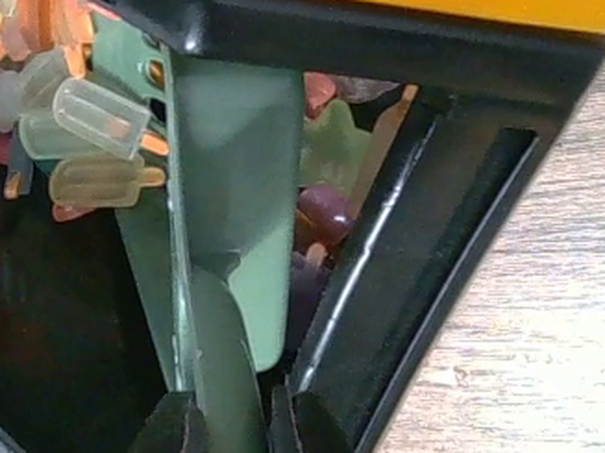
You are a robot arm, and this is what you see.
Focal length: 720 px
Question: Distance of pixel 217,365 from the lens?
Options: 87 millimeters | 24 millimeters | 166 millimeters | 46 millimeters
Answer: 87 millimeters

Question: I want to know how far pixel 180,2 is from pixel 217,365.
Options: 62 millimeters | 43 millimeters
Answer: 43 millimeters

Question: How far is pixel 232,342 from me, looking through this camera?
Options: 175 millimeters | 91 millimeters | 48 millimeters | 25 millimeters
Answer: 91 millimeters

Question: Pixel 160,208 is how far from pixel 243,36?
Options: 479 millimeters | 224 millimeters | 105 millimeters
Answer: 105 millimeters

